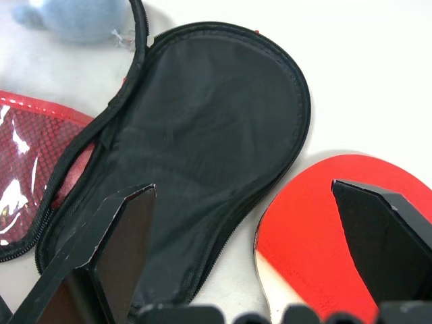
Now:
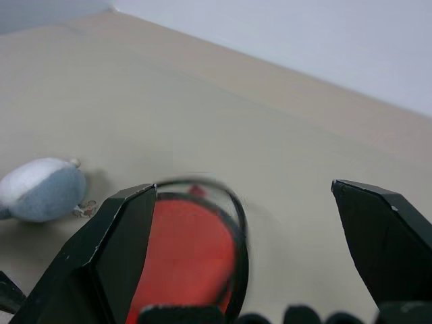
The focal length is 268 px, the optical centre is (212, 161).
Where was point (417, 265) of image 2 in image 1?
on the gripper
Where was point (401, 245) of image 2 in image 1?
on the gripper
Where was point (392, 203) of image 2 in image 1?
on the gripper
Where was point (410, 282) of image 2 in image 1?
on the gripper
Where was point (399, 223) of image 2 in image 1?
on the gripper
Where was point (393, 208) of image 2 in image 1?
on the gripper
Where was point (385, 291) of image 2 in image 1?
on the gripper
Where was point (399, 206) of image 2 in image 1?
on the gripper
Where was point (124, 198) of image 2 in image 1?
on the gripper
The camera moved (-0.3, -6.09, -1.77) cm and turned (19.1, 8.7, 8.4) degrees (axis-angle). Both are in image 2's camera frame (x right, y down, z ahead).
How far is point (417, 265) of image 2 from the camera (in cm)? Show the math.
In image 1: it moves with the camera, so can't triangulate
Depth ~ 6.2 cm
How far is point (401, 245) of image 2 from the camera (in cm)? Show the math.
In image 1: it moves with the camera, so can't triangulate
Depth ~ 6.6 cm
